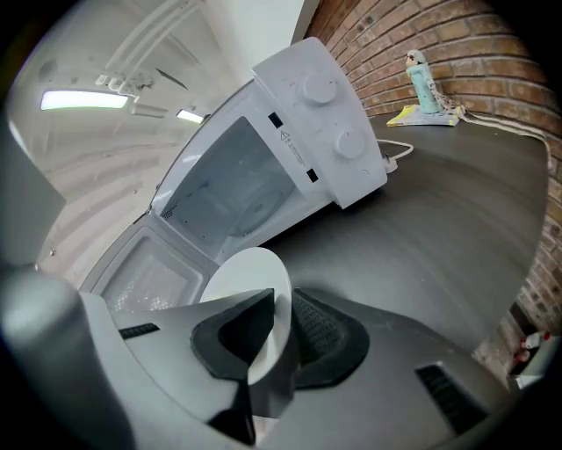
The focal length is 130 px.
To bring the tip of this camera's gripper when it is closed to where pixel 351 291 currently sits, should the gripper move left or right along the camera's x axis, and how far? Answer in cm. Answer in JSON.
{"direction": "right", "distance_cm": 8.8}

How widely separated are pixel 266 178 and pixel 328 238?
0.355 meters

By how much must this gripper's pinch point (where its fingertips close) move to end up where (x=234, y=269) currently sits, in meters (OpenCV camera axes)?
(-0.054, 0.005, 0.053)

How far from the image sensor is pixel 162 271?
0.215 m

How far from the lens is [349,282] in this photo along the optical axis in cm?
14.3

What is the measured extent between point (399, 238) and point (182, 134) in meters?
5.371

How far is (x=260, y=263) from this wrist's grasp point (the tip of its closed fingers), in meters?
0.043

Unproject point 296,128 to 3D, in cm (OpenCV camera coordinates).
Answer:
(1.8, -12.3, 14.8)

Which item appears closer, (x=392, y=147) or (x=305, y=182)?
(x=305, y=182)

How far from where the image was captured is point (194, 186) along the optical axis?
353 millimetres

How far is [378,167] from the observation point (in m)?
0.168

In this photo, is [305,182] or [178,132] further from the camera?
[178,132]

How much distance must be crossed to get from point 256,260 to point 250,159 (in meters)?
0.400

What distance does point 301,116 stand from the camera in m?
0.136

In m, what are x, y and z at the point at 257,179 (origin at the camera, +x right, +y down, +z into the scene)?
(-0.094, -0.167, 0.479)

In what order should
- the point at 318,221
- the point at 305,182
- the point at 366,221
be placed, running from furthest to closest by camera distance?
the point at 318,221 → the point at 305,182 → the point at 366,221

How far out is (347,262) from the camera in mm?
164

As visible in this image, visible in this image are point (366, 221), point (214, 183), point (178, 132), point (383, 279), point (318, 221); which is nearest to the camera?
point (383, 279)

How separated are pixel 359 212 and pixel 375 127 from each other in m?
0.526

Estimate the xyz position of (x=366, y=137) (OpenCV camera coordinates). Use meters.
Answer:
(0.114, -0.117, 0.142)

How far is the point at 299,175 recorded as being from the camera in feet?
0.689

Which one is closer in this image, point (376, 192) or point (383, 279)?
point (383, 279)

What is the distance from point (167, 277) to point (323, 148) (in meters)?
0.374

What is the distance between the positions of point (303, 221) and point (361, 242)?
0.137 m

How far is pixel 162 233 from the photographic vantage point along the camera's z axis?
0.778 feet

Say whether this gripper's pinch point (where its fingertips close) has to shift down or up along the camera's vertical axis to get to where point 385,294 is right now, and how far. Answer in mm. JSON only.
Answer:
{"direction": "down", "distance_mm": 21}

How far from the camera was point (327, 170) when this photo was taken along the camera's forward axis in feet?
0.579
